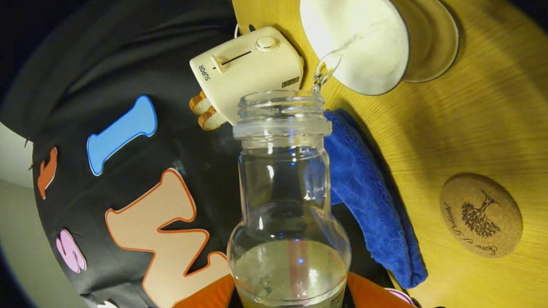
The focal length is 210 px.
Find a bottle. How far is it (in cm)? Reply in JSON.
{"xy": [288, 249], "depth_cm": 8.3}
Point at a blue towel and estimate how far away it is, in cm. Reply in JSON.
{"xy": [358, 181], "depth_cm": 25.3}
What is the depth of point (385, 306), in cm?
8.4
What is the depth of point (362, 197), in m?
0.270
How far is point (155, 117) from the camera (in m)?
0.405
